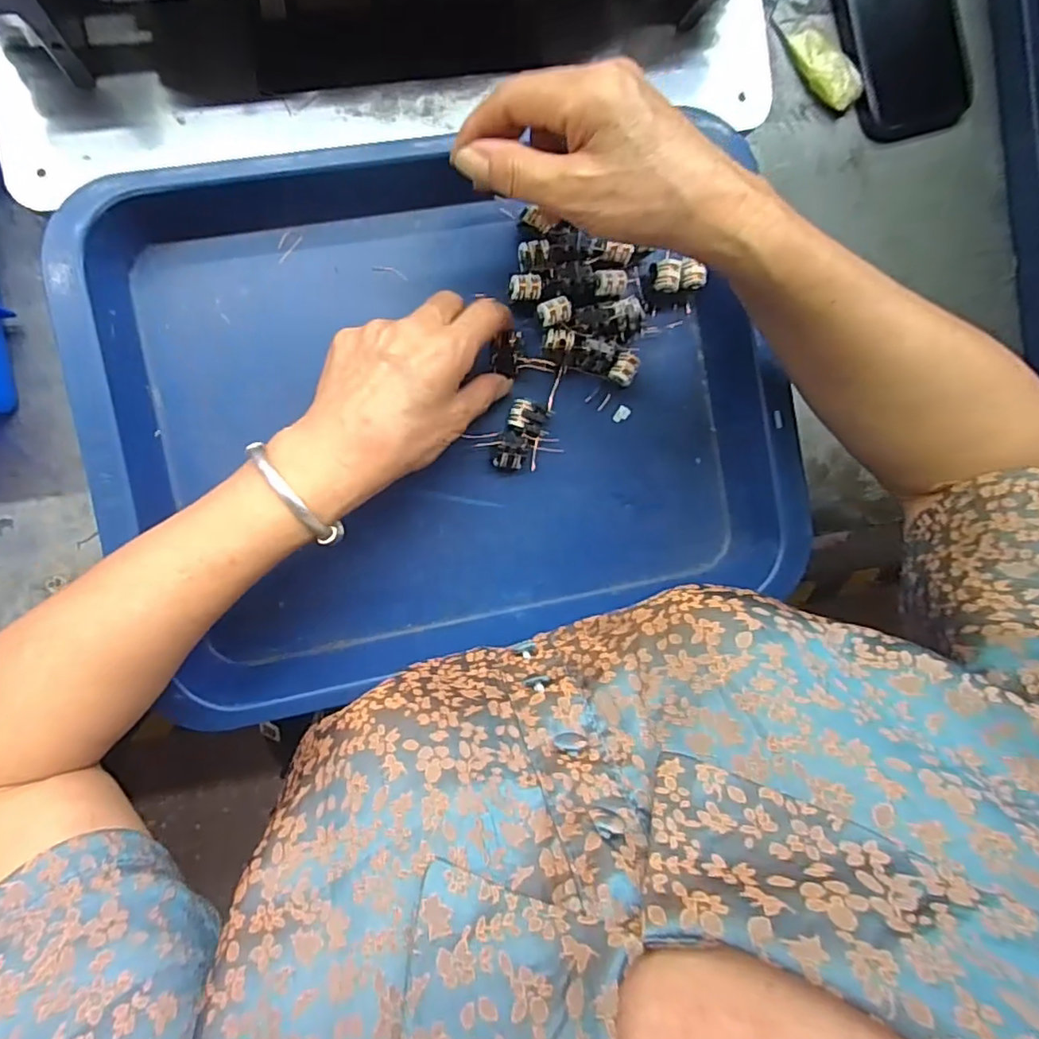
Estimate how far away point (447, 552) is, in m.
0.315
